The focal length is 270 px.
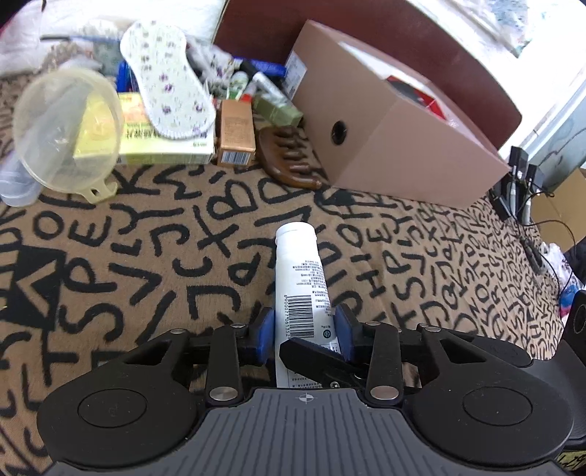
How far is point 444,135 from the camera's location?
241mm

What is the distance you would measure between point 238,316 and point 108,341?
84mm

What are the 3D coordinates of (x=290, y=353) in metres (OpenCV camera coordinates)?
(-0.006, 0.049, 0.120)

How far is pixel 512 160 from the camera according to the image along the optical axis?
19.45 inches

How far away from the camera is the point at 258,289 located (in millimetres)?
183

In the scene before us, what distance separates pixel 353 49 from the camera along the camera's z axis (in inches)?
14.59

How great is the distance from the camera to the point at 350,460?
0.04 metres

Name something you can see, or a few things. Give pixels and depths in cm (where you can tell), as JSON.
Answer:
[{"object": "cardboard box", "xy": [396, 147], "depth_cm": 24.6}, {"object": "clear funnel", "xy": [70, 128]}, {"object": "yellow-green carton", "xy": [165, 147], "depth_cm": 18.6}, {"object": "tan cloth", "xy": [147, 256], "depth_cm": 15.8}, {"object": "brown wooden comb", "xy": [289, 161], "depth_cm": 26.8}, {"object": "small orange carton", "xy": [236, 137], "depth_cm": 22.7}]

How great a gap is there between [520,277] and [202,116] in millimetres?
569

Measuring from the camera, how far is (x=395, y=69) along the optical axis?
0.42 m

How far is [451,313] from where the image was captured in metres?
0.25

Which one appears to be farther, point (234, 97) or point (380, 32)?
point (380, 32)

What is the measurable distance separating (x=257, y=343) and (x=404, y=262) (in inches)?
7.97

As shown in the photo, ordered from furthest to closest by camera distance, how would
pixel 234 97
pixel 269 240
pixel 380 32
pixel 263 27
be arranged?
pixel 380 32, pixel 263 27, pixel 234 97, pixel 269 240

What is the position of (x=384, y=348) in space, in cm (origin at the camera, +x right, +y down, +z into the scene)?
(2.6, 3.3, 8.3)

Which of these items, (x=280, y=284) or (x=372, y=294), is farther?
(x=372, y=294)

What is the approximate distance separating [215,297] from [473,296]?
28.9 centimetres

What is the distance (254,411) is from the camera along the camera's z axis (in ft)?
0.18
